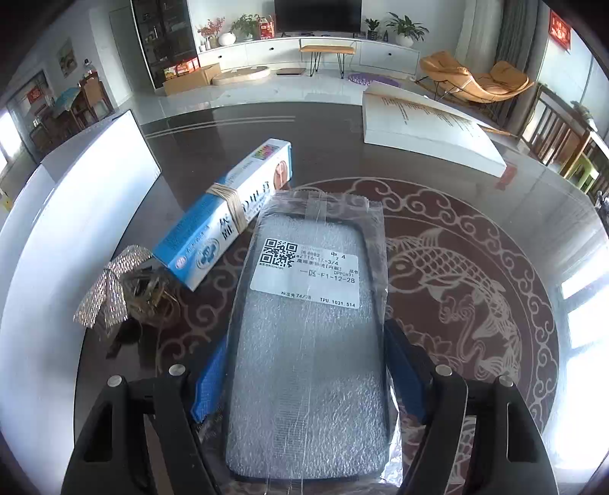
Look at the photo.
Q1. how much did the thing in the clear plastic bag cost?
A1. can't tell from the photo

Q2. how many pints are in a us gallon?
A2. 8 pints

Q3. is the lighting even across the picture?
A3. no, the room is bright but there's strong glare from the window on the right side of the shiny table.

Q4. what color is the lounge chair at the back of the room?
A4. tan or orange-brown

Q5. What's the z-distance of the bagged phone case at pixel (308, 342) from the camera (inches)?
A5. 3.7 in

